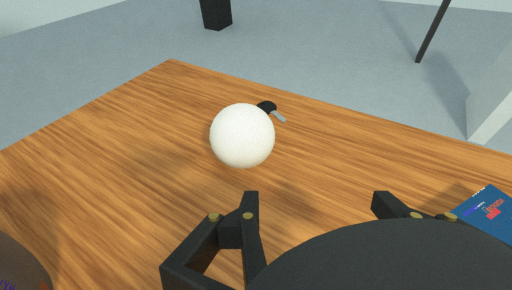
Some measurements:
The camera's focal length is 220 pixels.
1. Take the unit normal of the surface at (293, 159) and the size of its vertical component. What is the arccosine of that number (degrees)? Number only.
0
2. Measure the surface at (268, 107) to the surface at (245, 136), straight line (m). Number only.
0.127
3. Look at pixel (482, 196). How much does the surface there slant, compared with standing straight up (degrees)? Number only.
90
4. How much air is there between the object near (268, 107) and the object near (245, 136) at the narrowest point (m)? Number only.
0.047
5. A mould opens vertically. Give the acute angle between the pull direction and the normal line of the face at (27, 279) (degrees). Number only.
84
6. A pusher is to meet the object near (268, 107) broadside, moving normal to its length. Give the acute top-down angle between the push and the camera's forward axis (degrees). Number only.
55
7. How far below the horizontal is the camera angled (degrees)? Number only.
46
